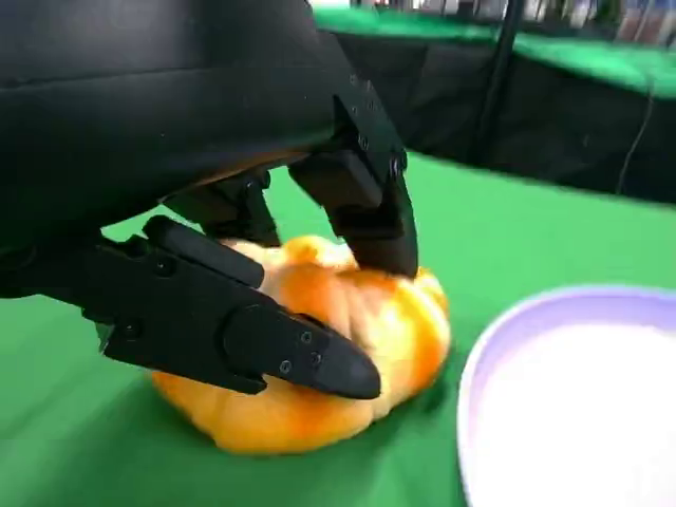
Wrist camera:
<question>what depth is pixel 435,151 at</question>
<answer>~76.5 cm</answer>
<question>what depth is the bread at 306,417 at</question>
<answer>~12.9 cm</answer>
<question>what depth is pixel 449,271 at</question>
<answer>~24.7 cm</answer>
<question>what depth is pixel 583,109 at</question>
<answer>~65.6 cm</answer>
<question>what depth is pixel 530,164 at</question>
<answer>~72.0 cm</answer>
